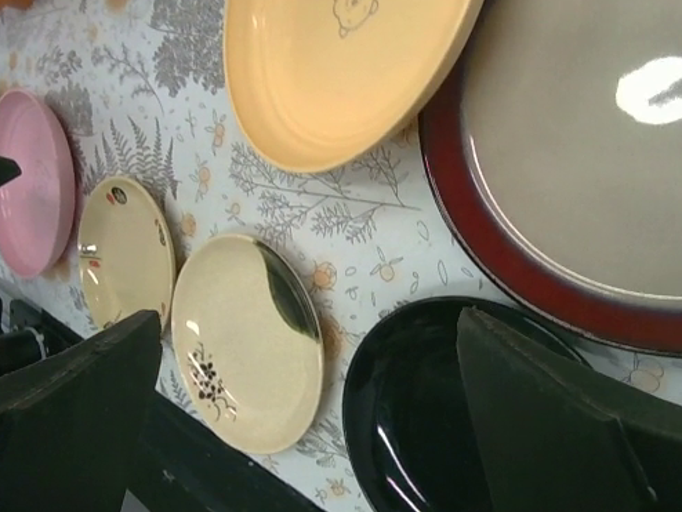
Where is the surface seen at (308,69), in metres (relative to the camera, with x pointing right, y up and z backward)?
(-0.019, 0.108, -0.312)

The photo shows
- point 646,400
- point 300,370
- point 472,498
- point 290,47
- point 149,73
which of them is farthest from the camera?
point 149,73

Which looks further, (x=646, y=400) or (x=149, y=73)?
(x=149, y=73)

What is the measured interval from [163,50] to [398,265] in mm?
266

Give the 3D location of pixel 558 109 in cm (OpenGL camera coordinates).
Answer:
(9.6, 6.5, -24.3)

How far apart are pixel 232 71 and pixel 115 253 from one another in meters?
0.23

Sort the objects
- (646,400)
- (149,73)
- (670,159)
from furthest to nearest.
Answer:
(149,73) → (670,159) → (646,400)

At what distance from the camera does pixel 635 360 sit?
234mm

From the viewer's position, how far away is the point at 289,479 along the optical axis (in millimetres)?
373

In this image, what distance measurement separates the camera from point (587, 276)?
23.4 centimetres

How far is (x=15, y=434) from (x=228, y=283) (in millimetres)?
315

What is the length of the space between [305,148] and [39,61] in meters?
0.42

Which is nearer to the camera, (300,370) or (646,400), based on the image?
(646,400)

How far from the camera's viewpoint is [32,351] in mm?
567

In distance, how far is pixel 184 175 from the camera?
0.42 meters

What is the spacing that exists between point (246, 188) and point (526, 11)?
20.8 cm

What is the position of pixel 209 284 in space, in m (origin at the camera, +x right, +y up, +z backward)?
(-0.098, -0.021, -0.397)

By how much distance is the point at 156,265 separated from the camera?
0.44 metres

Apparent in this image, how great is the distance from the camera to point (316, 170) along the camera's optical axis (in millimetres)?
266

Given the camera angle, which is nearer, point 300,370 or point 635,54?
point 635,54

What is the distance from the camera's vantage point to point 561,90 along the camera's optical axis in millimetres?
241

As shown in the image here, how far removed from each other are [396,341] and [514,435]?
7.21 inches

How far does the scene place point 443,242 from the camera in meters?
0.28
